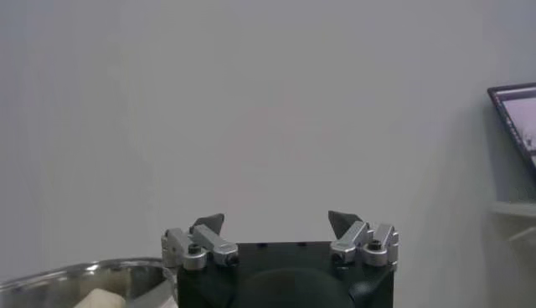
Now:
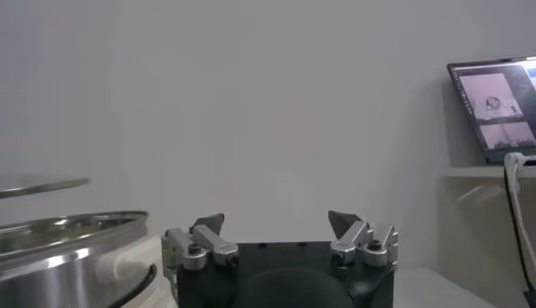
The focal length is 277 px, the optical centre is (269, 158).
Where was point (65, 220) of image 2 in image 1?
[97, 265]
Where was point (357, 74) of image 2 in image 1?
[387, 104]
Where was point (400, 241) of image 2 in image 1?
[442, 284]
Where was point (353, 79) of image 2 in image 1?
[383, 110]
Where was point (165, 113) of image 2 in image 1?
[192, 150]
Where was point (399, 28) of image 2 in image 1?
[432, 54]
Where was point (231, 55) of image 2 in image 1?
[256, 91]
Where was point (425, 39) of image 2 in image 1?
[461, 64]
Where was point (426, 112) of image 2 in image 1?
[466, 142]
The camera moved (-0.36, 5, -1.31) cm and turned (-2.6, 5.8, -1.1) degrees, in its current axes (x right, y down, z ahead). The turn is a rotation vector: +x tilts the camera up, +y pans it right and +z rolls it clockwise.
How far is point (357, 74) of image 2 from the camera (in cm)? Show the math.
Match in image 1: (387, 104)
Lens distortion: small
With the camera's turn undone = (387, 104) rotated by (2.6, -5.8, 1.1) degrees = (357, 95)
Disparity in y = 95 − 74 = 21 px
Pixels from centre = 95 − 158 = -63 px
Depth = (focal length × move down − pixels from centre × move ahead) ÷ disparity = (277 × 5 − (-63) × (-1.31)) ÷ 21 = (1385 − 82.53) ÷ 21 = 1302.47 ÷ 21 = 62.0 cm
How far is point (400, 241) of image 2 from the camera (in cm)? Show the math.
Match in image 1: (442, 284)
Lens distortion: small
With the camera's turn undone = (442, 284) rotated by (2.6, -5.8, 1.1) degrees = (400, 266)
Disparity in y = 266 − 241 = 25 px
Pixels from centre = 266 − 158 = 108 px
Depth = (focal length × move down − pixels from centre × move ahead) ÷ disparity = (277 × 5 − 108 × (-1.31)) ÷ 25 = (1385 − (-141.48)) ÷ 25 = 1526.48 ÷ 25 = 61.1 cm
